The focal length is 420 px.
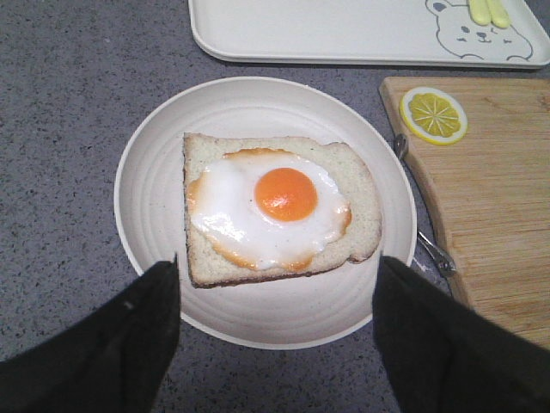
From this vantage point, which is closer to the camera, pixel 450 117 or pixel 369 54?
pixel 450 117

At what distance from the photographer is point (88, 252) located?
0.261 meters

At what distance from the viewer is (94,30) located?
355mm

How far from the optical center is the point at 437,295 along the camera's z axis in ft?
0.294

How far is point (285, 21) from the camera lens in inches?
16.05

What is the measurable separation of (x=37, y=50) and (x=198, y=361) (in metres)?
0.267

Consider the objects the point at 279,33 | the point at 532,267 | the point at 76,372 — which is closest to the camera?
the point at 76,372

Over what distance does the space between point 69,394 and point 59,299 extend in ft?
0.677

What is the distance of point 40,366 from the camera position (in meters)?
0.067

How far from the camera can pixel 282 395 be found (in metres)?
0.243

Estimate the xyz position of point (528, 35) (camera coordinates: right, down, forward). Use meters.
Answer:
(0.279, -0.167, 0.469)

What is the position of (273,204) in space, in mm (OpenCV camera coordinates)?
(-1, 11, 273)

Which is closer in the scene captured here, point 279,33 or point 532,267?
point 532,267

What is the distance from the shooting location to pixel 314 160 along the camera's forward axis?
301 millimetres

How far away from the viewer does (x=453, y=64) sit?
0.414 meters

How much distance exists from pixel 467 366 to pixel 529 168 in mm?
334

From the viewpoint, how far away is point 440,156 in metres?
0.338

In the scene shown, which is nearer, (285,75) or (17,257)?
(17,257)

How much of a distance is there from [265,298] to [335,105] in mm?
157

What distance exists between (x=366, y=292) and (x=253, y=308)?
0.242ft

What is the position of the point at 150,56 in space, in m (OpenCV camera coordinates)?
(-0.104, -0.109, 0.353)

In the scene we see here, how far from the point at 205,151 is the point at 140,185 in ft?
0.159

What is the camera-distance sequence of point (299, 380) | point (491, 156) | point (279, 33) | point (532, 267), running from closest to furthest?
point (299, 380)
point (532, 267)
point (491, 156)
point (279, 33)
